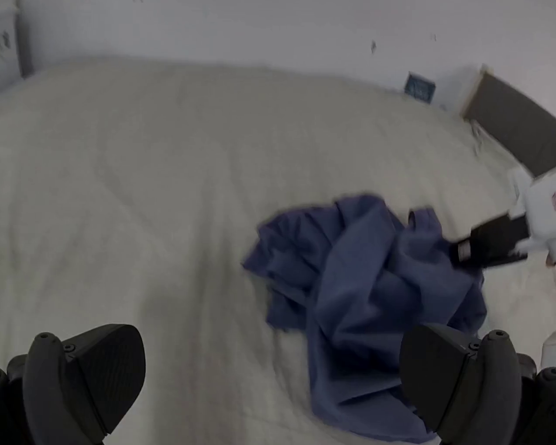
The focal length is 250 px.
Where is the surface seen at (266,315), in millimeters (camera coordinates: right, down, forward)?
(-10, 84, 213)

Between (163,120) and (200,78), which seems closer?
(163,120)

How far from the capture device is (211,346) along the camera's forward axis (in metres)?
0.185

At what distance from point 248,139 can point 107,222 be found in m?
0.254

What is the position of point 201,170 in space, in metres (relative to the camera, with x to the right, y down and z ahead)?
(-0.102, -0.068, 0.316)

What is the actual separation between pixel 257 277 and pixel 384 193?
0.250m

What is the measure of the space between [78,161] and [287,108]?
42.8cm

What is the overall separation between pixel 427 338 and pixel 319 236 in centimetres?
16.7

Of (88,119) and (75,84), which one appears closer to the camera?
(88,119)

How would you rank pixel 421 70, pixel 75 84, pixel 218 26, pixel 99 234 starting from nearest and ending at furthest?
pixel 99 234, pixel 75 84, pixel 218 26, pixel 421 70

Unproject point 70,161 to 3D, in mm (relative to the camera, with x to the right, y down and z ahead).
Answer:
(-309, -86, 274)

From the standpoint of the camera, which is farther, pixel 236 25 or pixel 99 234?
pixel 236 25

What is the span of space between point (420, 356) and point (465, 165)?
678mm

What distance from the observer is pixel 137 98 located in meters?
0.434

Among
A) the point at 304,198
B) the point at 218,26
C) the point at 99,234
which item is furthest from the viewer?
the point at 218,26

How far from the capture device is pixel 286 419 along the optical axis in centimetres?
15.8

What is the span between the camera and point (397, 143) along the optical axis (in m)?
0.511

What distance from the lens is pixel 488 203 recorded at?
0.439 meters

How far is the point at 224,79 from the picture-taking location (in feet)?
1.976

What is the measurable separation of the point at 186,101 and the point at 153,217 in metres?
0.325

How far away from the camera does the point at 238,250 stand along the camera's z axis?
0.821 ft

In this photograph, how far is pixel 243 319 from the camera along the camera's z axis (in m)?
0.206

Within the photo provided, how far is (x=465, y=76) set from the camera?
86.2 cm
